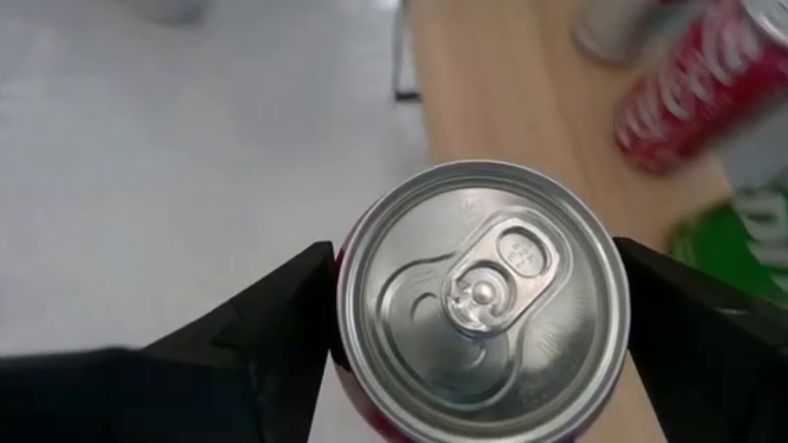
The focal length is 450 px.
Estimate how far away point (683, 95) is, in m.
0.237
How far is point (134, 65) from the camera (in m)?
0.472
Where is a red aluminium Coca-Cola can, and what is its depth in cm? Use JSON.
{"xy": [773, 35], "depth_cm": 19.4}
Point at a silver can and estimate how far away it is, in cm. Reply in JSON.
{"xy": [482, 299], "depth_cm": 8.3}
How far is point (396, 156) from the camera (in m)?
0.463
